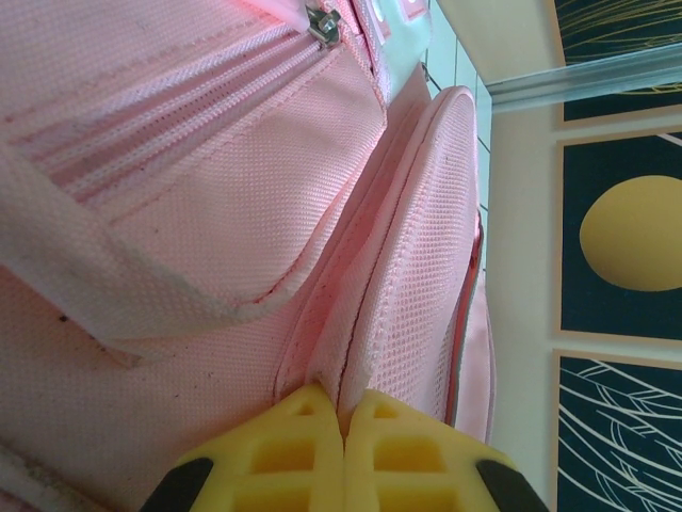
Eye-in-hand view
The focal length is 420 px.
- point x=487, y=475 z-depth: 0.059 meters
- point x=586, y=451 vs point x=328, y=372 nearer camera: point x=328, y=372
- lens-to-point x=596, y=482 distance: 0.634 meters
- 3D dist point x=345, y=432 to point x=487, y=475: 0.024 meters
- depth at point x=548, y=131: 0.723 meters
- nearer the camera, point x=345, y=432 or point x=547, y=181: point x=345, y=432
